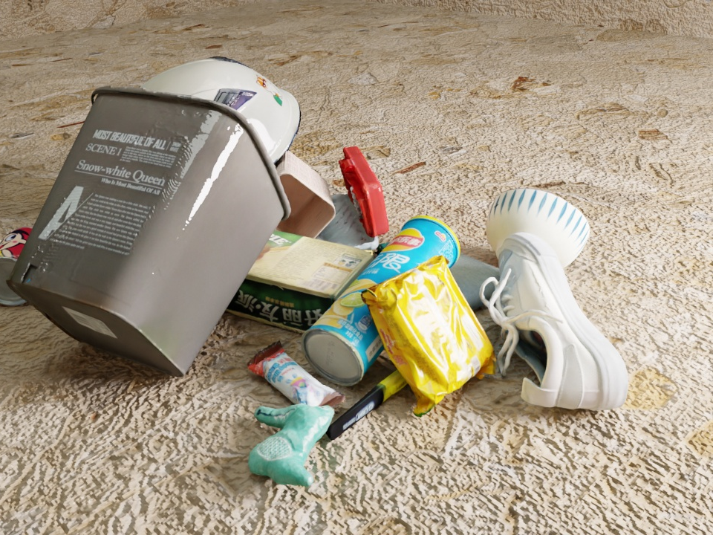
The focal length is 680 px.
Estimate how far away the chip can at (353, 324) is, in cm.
70.3
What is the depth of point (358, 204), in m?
0.881
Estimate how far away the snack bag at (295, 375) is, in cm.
64.5
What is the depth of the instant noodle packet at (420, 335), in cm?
64.1
